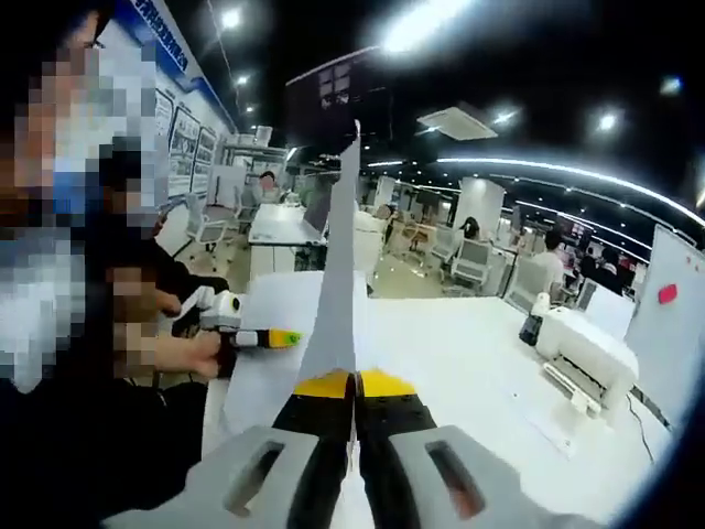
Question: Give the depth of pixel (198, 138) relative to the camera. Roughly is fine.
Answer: 2.4 m from the camera.

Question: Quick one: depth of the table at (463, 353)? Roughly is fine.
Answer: 0.5 m or so.

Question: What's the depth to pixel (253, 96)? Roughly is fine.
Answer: 2.9 m or so.

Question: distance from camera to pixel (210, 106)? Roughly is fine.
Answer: 2.4 m, roughly.

